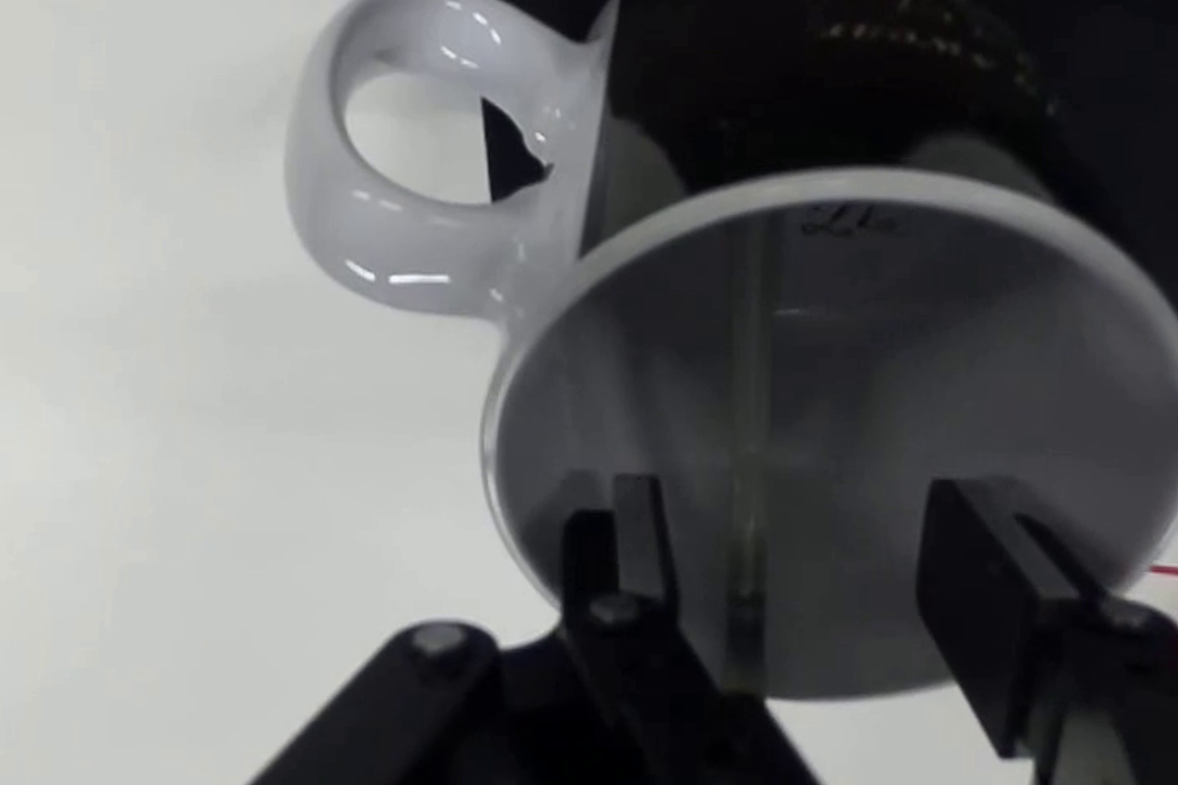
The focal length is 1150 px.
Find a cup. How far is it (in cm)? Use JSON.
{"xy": [719, 213], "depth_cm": 12.5}
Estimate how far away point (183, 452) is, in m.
0.287
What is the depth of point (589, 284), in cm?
13.0
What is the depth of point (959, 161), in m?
0.125
